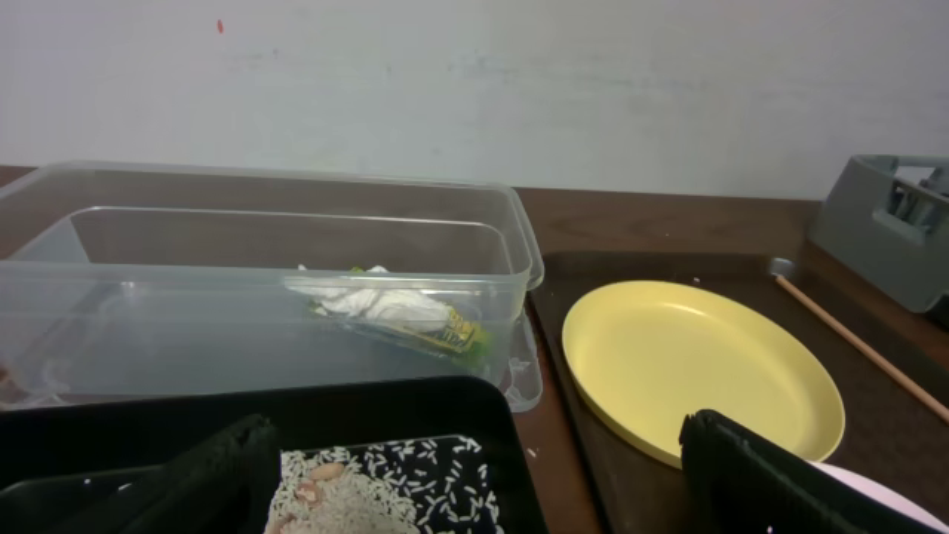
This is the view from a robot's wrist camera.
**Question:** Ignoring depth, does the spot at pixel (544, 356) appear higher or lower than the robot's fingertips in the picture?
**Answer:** higher

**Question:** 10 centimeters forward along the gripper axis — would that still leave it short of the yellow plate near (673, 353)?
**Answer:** yes

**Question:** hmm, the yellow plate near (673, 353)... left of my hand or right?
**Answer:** right

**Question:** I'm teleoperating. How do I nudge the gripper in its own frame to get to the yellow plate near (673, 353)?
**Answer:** right: 14.6 centimeters, down: 14.4 centimeters, forward: 22.4 centimeters

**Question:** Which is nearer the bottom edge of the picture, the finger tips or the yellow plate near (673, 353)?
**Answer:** the finger tips

